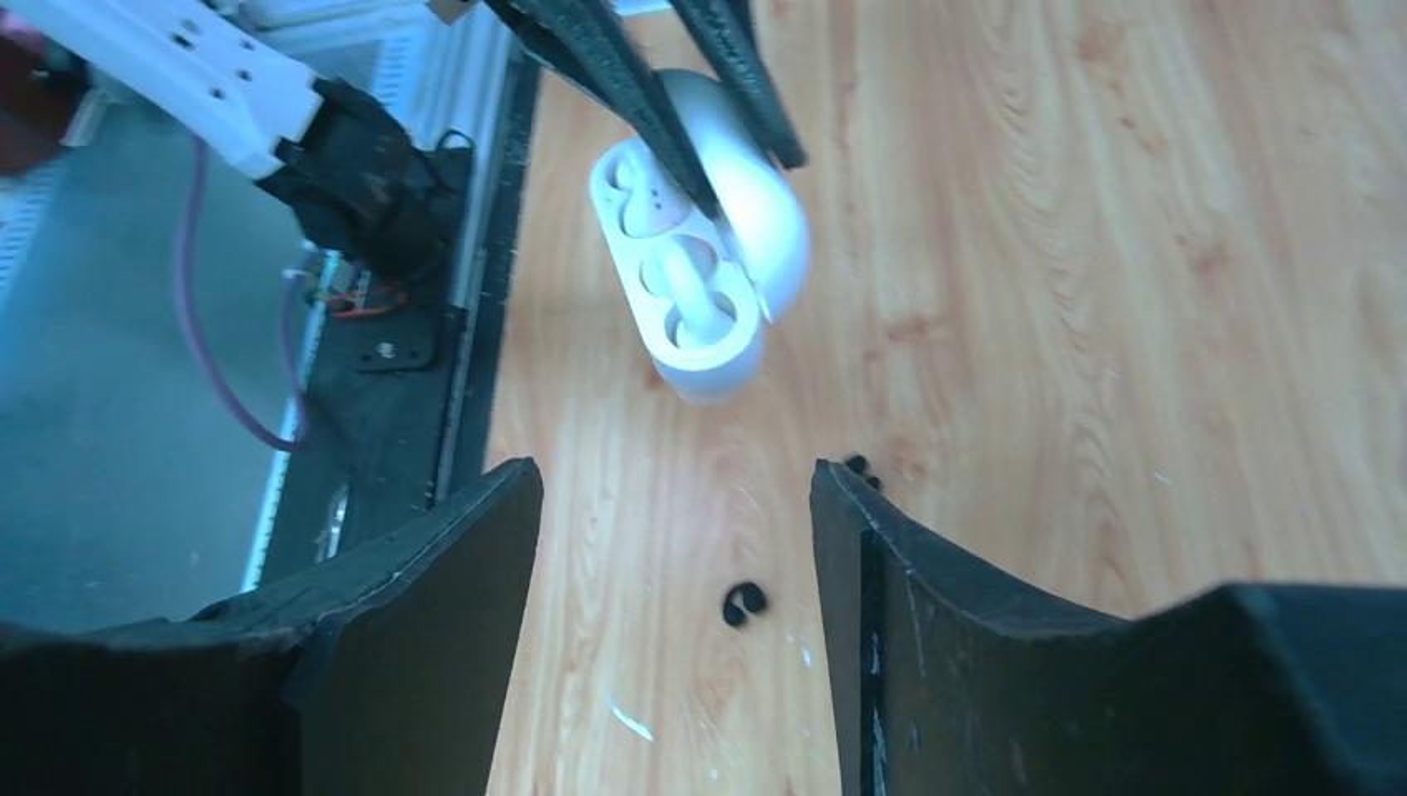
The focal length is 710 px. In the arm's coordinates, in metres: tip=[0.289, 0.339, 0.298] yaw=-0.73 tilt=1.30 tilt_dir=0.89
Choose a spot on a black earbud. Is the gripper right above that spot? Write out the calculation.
Black earbud: pixel (754, 597)
Where the gripper would land: (774, 626)
Offset right in the image ≈ -0.010 m
Offset up in the image ≈ 0.015 m
Image right, in the arm's axes = (cos(yaw), sin(yaw)) = (cos(-0.73), sin(-0.73)) = (0.745, -0.667)
Image up, in the arm's axes = (-sin(yaw), cos(yaw)) = (0.667, 0.745)
Move = offset right × image right + offset up × image up = -0.010 × (0.745, -0.667) + 0.015 × (0.667, 0.745) = (0.003, 0.018) m
Goal = tip + move = (0.289, 0.339) + (0.003, 0.018) = (0.292, 0.357) m
Length of the move = √(0.003² + 0.018²) = 0.018 m
Lined up (within 0.02 m)? 0.018 < 0.02, so yes
